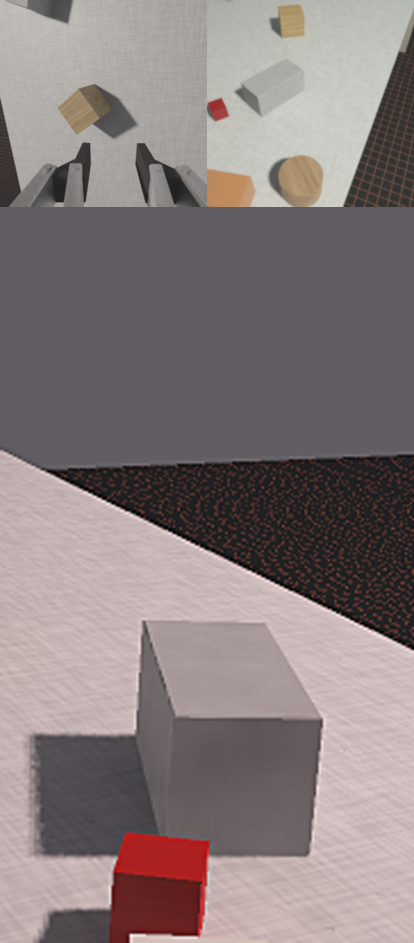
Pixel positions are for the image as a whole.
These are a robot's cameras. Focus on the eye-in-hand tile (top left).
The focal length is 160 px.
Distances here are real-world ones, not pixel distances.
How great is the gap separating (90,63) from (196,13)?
178mm

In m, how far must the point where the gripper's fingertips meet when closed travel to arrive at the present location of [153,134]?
0.189

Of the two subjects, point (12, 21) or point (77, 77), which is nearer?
point (77, 77)

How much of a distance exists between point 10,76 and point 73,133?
0.211m

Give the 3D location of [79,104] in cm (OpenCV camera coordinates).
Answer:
(-3.9, 0.1, 25.7)

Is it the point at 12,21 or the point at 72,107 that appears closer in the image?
the point at 72,107

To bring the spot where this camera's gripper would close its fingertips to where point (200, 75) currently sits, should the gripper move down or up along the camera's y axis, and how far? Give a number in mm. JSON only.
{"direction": "up", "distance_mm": 78}

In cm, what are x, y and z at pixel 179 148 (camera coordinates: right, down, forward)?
(13.0, 7.6, 27.1)

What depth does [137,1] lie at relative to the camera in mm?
242

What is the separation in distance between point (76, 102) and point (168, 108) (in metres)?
0.153

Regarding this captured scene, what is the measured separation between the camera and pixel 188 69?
23.8 centimetres

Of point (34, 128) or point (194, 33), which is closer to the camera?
point (194, 33)

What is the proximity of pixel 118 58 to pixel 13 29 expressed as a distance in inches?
9.86

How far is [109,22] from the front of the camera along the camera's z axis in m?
0.266

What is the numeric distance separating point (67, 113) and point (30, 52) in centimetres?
17.8

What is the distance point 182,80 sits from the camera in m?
0.244

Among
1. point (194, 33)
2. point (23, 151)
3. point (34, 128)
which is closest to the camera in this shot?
point (194, 33)

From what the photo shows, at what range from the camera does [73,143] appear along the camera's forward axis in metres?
0.360

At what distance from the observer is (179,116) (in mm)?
259

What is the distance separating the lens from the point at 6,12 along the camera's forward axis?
345 mm

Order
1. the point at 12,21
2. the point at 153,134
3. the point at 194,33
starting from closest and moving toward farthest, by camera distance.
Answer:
the point at 194,33, the point at 153,134, the point at 12,21

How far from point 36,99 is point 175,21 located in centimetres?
31.9

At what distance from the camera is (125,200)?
342 millimetres

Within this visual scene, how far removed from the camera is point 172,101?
0.843 feet

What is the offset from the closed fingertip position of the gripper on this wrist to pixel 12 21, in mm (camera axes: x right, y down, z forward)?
(-206, -216, 230)

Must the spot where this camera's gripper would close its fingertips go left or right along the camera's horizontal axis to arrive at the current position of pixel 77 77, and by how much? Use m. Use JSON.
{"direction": "left", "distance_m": 0.058}

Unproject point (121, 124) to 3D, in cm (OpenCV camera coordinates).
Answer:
(3.4, 4.0, 30.2)
